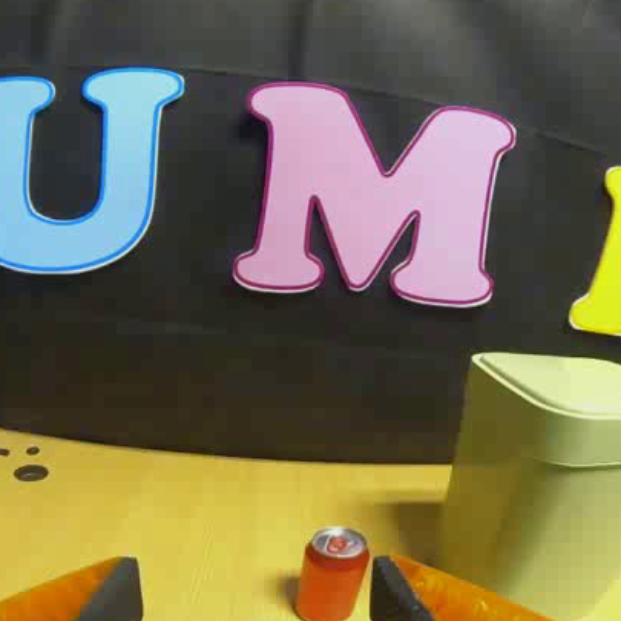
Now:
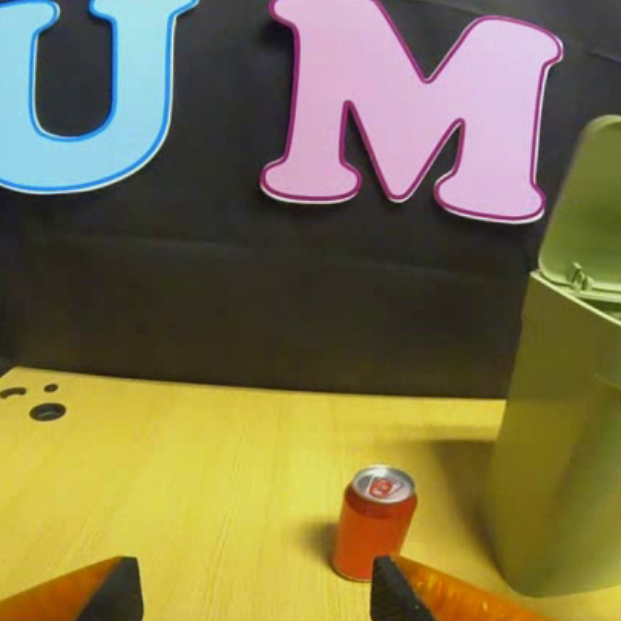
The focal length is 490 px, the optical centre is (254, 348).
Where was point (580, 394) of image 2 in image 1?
[507, 462]
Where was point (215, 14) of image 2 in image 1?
[198, 101]
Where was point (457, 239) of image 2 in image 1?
[411, 322]
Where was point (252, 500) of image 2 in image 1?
[221, 557]
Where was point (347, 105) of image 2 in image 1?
[313, 199]
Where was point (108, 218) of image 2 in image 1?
[92, 297]
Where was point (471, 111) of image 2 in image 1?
[426, 202]
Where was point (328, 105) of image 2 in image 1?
[296, 199]
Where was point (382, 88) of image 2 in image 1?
[346, 182]
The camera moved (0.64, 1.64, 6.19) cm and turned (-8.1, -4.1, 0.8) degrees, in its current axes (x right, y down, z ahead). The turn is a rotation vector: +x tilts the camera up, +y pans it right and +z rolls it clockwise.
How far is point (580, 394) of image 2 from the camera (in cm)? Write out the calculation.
Match in image 1: (507, 462)
Lens distortion: too large to triangulate
Depth: about 28.4 cm
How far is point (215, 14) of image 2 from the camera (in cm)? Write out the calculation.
Match in image 1: (198, 101)
Lens distortion: too large to triangulate
Depth: about 45.5 cm
